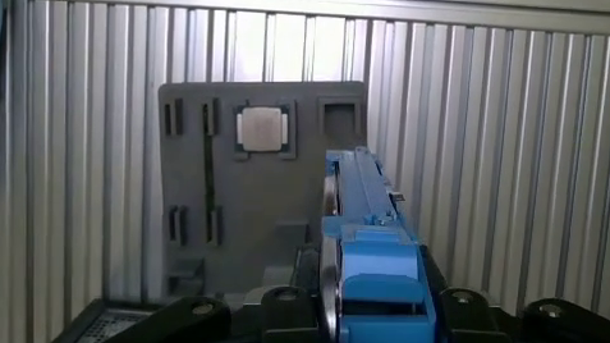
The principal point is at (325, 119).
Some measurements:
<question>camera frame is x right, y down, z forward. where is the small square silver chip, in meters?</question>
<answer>(-0.059, 0.010, 0.491)</answer>
